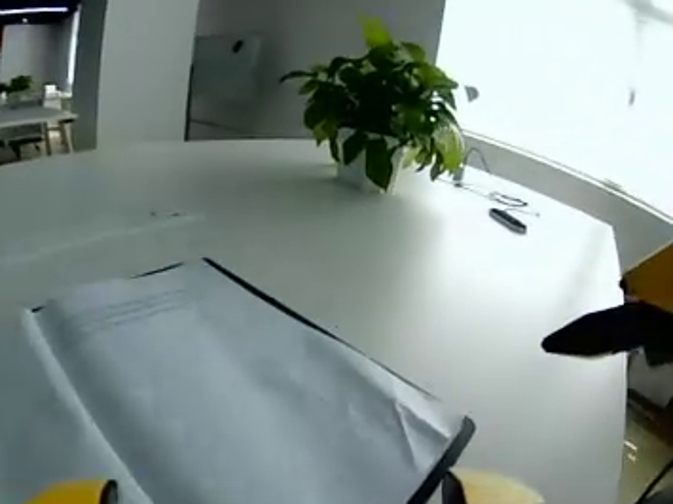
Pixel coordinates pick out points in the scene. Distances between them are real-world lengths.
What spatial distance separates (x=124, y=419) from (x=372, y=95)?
2.380 ft

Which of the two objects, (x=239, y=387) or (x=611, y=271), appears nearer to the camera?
(x=239, y=387)

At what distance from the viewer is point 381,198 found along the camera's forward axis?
32.49 inches

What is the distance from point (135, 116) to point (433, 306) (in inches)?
108.46

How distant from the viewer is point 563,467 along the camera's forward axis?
229 millimetres

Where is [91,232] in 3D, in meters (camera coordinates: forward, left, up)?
(0.434, 0.304, 0.032)

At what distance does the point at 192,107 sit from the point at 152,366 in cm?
384.2

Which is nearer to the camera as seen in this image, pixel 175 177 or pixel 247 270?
pixel 247 270

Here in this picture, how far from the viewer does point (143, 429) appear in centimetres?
18.5

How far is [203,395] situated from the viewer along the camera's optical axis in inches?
8.79

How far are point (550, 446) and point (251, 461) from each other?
224 mm

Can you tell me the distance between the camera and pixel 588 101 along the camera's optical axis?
1.854 m

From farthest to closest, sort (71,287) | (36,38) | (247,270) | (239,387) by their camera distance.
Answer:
(36,38) > (247,270) > (71,287) > (239,387)

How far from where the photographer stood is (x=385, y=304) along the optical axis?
0.401m

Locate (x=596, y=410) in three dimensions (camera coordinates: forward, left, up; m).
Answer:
(0.296, -0.251, -0.137)

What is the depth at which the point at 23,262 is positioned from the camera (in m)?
0.337

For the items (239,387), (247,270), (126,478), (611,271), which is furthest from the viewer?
(611,271)

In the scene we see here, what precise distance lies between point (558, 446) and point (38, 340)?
402mm

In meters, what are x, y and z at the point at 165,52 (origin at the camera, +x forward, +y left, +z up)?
(2.442, 1.164, 1.490)

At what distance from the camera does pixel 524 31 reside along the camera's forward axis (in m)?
1.964

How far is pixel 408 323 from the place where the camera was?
1.238 ft

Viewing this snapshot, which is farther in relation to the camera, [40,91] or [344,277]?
[40,91]

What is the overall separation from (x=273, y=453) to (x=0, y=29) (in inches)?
290.14
